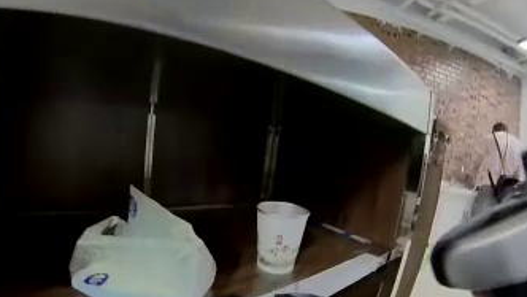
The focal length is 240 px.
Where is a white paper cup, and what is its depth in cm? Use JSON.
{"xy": [281, 219], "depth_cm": 29.8}
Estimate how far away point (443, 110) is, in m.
2.34
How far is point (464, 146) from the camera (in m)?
2.42
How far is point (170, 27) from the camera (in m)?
0.11
